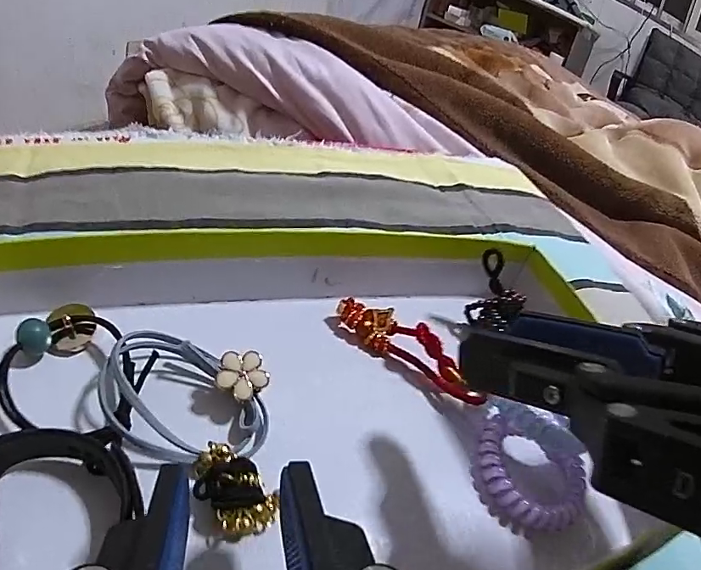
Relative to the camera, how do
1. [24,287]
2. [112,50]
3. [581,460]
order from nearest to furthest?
[24,287] → [581,460] → [112,50]

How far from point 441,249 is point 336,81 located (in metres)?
0.340

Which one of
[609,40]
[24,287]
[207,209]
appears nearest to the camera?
[24,287]

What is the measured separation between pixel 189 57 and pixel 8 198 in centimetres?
38.3

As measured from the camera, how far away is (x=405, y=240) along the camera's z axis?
229 mm

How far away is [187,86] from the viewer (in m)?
0.541

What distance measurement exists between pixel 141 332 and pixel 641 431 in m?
0.150

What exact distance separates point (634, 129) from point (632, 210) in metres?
0.239

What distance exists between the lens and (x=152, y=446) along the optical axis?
144 millimetres

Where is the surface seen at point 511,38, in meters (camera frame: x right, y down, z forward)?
(0.756, -1.082, 2.060)

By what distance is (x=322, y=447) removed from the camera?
0.168m

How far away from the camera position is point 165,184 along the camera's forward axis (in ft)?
0.859

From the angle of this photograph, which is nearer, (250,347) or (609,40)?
(250,347)

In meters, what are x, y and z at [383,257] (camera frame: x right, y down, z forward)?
(0.014, -0.012, 0.228)

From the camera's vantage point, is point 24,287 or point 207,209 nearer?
point 24,287

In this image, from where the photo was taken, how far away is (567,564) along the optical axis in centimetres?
15.9

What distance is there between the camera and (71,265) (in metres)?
0.170

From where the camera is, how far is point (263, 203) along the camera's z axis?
0.894ft

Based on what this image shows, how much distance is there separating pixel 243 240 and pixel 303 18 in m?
0.518

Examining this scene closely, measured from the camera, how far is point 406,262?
23.5cm

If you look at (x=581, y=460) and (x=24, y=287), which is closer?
(x=24, y=287)

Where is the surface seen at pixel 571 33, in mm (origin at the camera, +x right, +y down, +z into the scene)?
(989, -1066, 1903)

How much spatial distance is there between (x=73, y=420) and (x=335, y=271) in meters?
0.122
